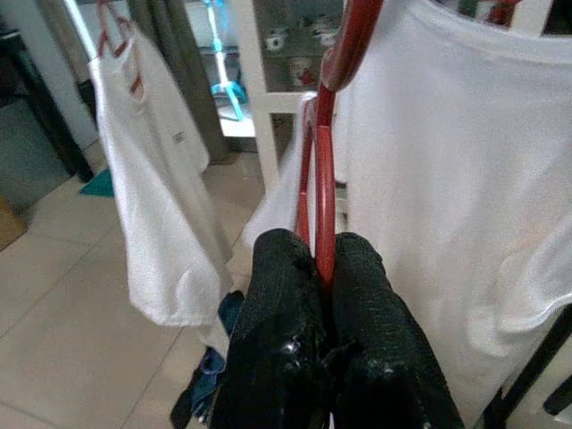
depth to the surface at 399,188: 20.4 in
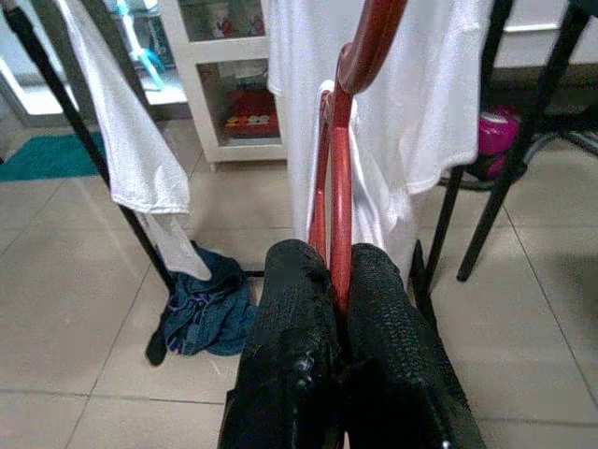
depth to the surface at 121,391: 34.2 in
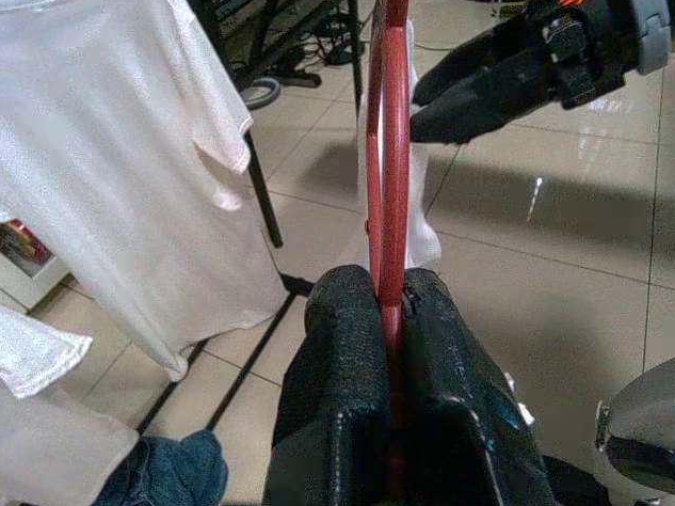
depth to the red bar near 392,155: 2.8 in
